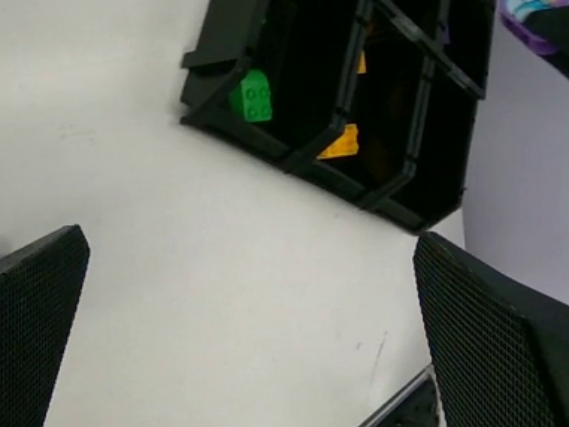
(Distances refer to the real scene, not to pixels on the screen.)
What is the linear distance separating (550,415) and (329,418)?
60.2 cm

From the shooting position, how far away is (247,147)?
0.492 m

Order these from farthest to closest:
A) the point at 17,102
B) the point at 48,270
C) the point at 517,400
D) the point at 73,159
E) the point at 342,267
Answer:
the point at 342,267, the point at 73,159, the point at 17,102, the point at 48,270, the point at 517,400

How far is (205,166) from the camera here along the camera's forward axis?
0.501 meters

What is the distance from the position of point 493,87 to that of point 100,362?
2.029 ft

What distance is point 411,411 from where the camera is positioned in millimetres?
750

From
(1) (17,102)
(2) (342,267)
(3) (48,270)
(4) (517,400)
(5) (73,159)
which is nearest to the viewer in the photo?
(4) (517,400)

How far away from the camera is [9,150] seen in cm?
38.0

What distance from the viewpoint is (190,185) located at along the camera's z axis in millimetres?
492

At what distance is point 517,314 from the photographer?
9.2 centimetres

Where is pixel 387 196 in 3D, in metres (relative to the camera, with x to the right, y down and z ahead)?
(0.107, -0.019, 0.612)

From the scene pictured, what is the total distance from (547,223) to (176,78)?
0.571 metres

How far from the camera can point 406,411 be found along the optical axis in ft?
2.434

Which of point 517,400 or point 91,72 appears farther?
point 91,72

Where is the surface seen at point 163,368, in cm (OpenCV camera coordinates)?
(-9.9, 12.5, 48.4)

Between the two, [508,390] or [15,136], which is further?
[15,136]

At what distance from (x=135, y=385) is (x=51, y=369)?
35.6cm

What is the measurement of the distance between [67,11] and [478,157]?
620 millimetres

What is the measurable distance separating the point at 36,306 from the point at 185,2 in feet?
1.334

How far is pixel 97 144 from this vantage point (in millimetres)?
426

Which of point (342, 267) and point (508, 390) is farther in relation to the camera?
point (342, 267)

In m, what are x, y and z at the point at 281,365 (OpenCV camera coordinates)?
(-0.003, 0.148, 0.587)

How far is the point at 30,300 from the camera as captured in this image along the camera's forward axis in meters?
0.116
